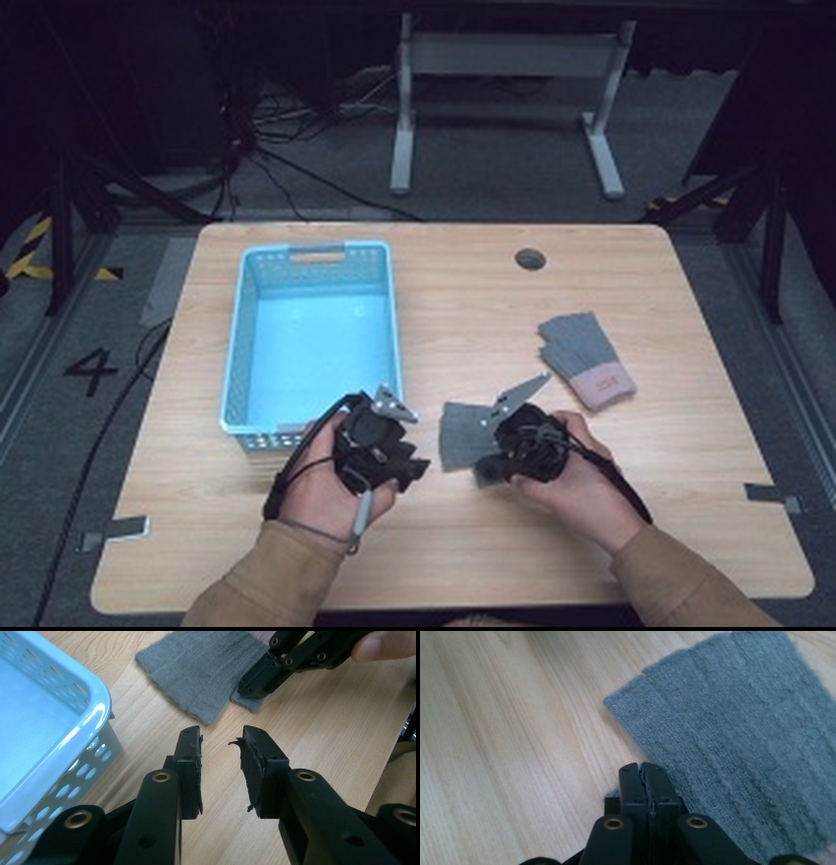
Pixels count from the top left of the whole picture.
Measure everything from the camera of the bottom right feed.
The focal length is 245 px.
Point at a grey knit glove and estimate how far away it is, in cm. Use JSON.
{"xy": [745, 744], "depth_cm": 11.3}
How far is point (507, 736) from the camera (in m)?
0.132
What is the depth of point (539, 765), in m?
0.126
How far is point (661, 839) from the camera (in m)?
0.074
